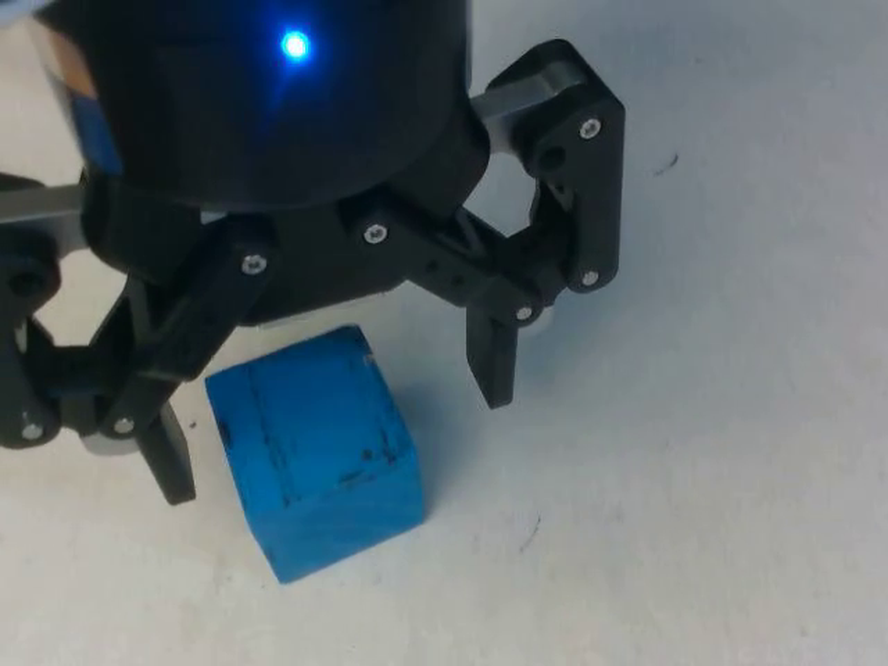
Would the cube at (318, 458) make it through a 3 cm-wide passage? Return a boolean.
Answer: false
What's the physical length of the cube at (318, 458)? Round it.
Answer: approx. 7 cm
